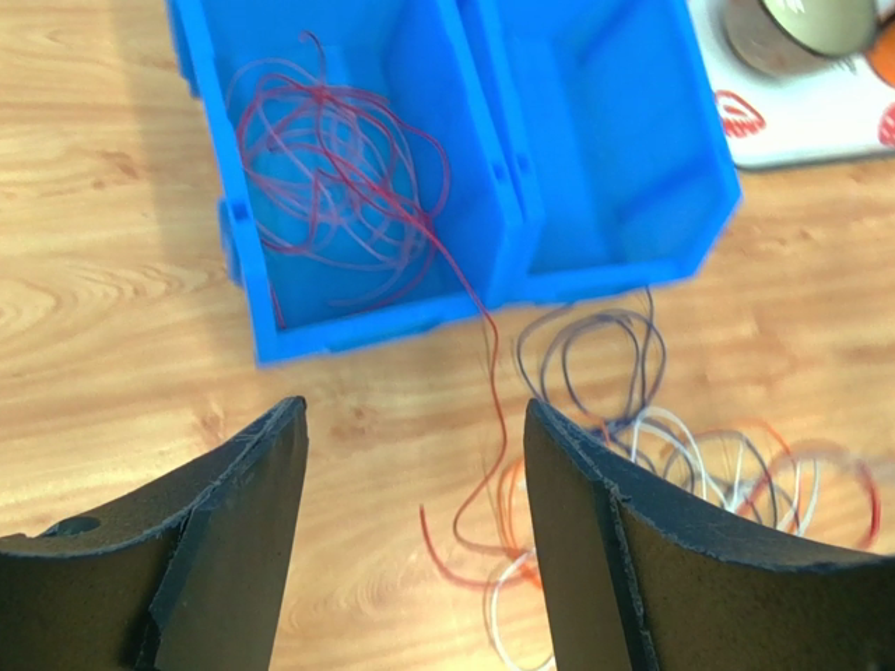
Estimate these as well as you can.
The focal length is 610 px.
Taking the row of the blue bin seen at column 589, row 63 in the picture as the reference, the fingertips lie below it.
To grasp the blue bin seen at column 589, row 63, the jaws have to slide right.
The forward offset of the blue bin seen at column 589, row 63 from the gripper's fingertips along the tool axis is 16 in.
